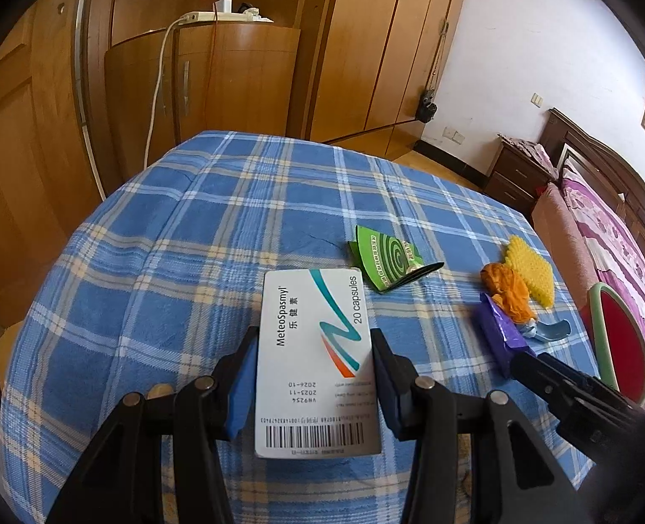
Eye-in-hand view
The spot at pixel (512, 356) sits 139 mm from the camera.
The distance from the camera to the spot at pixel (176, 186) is 217 mm.
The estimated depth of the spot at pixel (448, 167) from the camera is 1926 mm.
